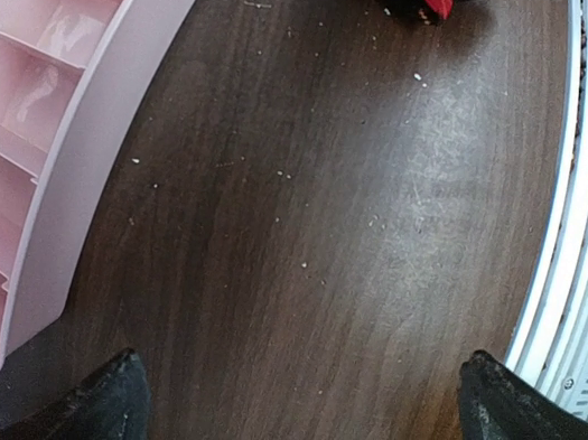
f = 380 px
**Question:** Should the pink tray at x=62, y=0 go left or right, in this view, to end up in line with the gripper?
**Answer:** right

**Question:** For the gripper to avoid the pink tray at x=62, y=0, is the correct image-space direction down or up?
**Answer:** down

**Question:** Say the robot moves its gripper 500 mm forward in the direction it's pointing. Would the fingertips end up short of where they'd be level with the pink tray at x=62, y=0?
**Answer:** no

